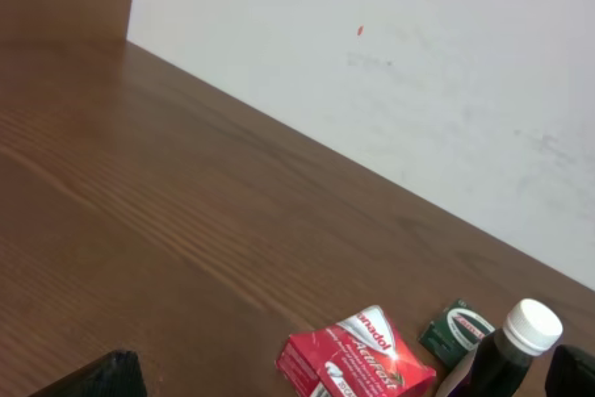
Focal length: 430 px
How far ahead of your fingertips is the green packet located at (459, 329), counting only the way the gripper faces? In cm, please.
around 21.4 centimetres
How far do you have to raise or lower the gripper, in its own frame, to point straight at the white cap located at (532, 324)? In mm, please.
down: 98 millimetres
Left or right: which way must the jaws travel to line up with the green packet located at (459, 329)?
right
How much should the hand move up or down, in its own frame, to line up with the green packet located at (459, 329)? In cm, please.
down: 17.1 centimetres
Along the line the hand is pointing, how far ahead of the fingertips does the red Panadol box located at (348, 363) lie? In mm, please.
around 134 millimetres
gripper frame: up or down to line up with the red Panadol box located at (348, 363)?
down
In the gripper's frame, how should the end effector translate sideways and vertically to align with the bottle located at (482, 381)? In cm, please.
right: 9.5 centimetres, then down: 14.2 centimetres
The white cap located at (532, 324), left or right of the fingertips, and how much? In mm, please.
right: 120 millimetres
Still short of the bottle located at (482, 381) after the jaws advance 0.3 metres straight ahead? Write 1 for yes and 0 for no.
0
